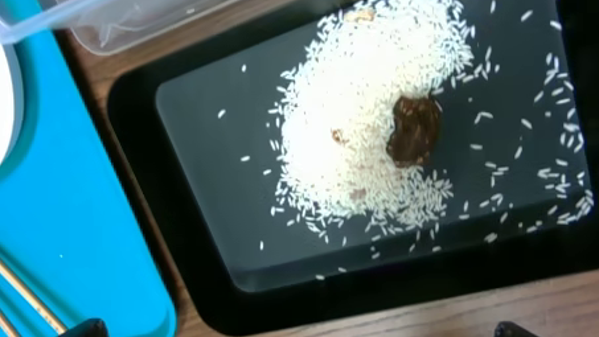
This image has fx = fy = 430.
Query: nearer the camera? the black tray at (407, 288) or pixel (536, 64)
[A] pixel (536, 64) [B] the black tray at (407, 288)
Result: A
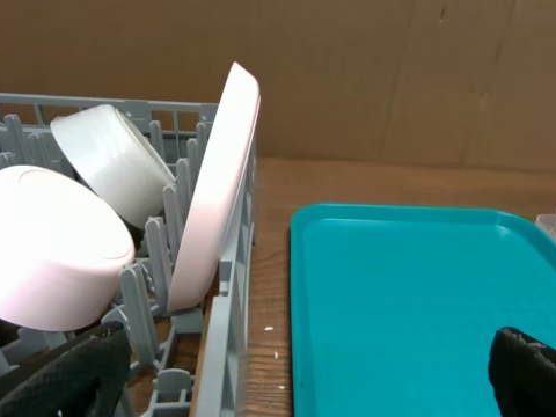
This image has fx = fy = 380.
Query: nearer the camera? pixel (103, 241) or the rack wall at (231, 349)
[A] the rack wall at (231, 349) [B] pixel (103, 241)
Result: A
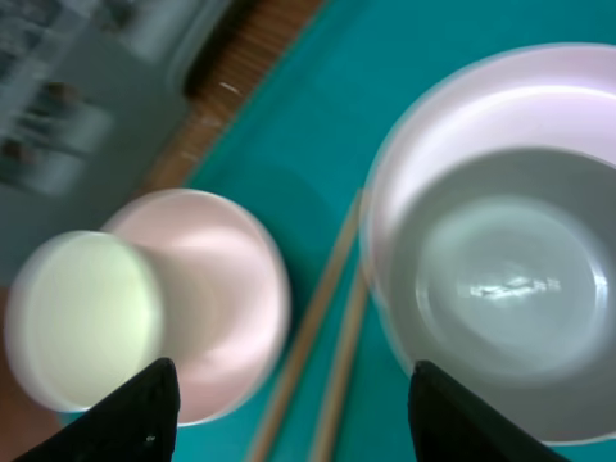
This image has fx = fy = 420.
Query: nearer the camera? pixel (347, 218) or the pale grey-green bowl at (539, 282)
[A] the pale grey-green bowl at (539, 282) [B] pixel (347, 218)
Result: A
